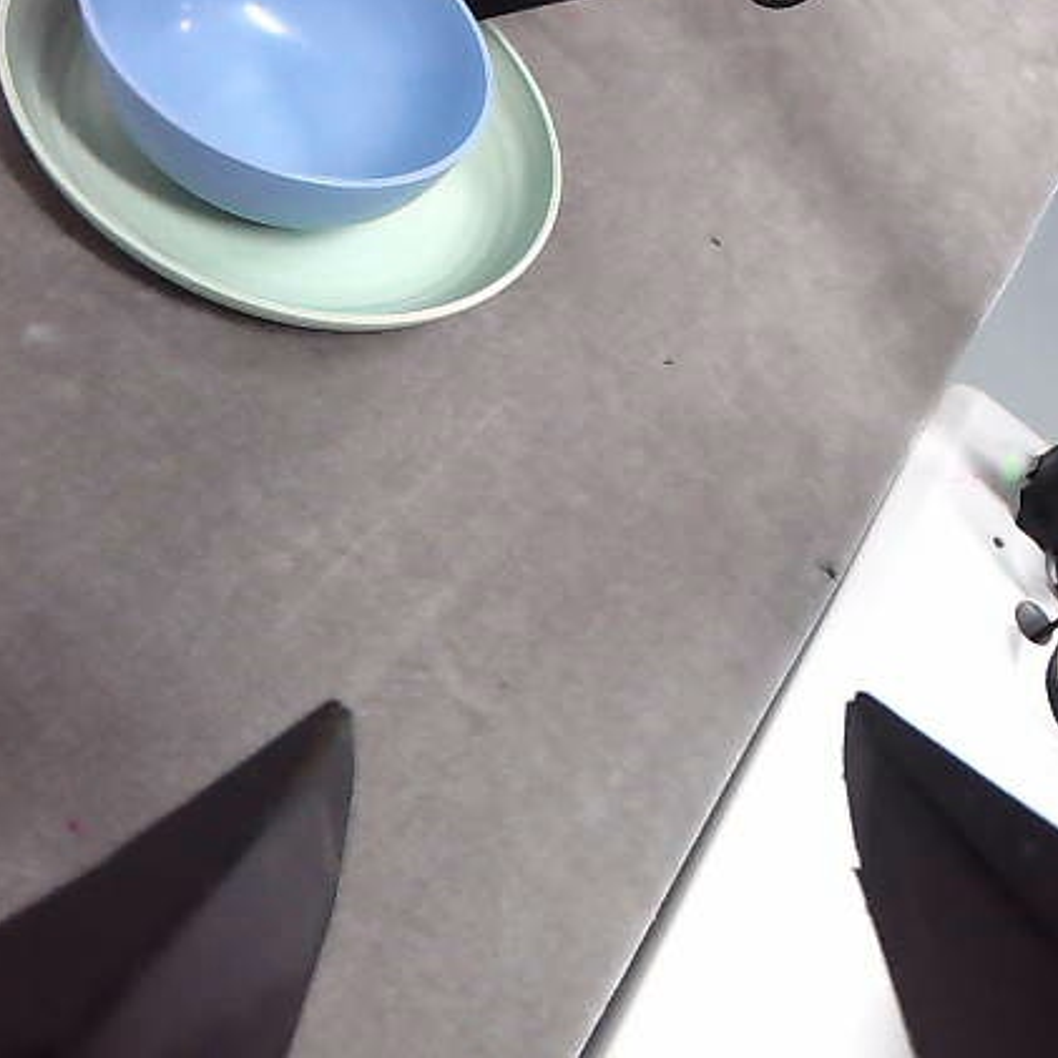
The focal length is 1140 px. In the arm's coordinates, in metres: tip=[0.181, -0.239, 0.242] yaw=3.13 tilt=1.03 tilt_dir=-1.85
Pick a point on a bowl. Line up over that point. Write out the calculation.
Bowl: pixel (285, 41)
Spot straight below the gripper: (265, 1044)
Offset right in the picture ~ -0.054 m
Offset up in the picture ~ 0.346 m
Picture right, in the arm's axes = (cos(yaw), sin(yaw)) = (cos(3.13), sin(3.13)) = (-1.000, 0.012)
Picture up, in the arm's axes = (-sin(yaw), cos(yaw)) = (-0.012, -1.000)
Move = offset right * picture right + offset up * picture up = -0.054 * (-1.000, 0.012) + 0.346 * (-0.012, -1.000) = (0.050, -0.347) m
New position = tip + move = (0.181, -0.239) + (0.050, -0.347) = (0.231, -0.586) m
Length of the move = sqrt(0.050**2 + (-0.347)**2) = 0.351 m
Lined up already (within 0.02 m)? 0.351 >= 0.02, so no
